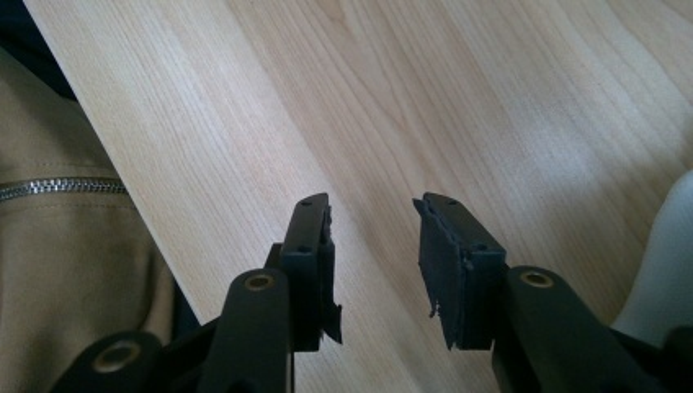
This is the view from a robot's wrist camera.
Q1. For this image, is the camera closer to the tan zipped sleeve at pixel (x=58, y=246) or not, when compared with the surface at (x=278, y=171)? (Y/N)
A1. N

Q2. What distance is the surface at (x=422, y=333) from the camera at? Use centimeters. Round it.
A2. 14 centimeters

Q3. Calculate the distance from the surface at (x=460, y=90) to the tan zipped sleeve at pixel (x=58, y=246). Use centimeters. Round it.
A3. 20 centimeters

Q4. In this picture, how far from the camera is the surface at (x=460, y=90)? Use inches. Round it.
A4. 6 inches

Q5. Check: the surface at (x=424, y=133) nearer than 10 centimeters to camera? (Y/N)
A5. N

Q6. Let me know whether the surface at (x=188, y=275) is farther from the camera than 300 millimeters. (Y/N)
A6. N

